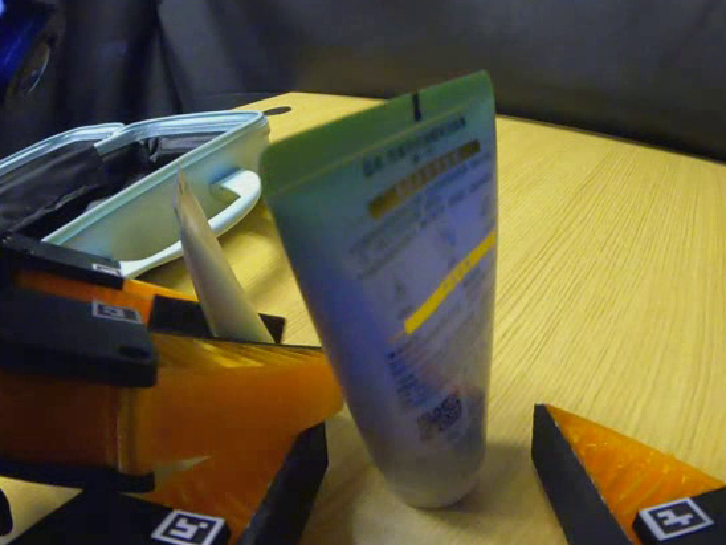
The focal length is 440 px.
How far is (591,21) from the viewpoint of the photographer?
388 mm

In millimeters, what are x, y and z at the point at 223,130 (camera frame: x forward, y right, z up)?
(401, -149, 160)

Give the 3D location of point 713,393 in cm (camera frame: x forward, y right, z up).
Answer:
(14.9, 16.8, -7.4)

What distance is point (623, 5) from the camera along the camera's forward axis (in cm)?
34.8

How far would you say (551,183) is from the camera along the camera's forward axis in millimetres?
364

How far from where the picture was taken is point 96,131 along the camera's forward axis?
48.0 cm

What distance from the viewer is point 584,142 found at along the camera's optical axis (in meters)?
0.454

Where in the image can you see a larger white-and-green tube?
(408, 280)

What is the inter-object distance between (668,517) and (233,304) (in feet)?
0.485

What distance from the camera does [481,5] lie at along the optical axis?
1.526 ft

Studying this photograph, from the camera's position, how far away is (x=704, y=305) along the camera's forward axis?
201 mm

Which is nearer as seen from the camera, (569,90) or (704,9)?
(704,9)

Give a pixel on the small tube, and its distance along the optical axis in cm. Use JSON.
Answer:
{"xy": [212, 267], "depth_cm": 13.9}

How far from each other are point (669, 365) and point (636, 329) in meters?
0.033

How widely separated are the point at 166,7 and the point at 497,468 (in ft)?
4.147

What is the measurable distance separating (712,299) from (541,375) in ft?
0.455

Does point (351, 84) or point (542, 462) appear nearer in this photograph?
point (542, 462)

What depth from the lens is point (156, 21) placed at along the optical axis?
2.860 ft

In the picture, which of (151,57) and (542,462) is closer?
(542,462)
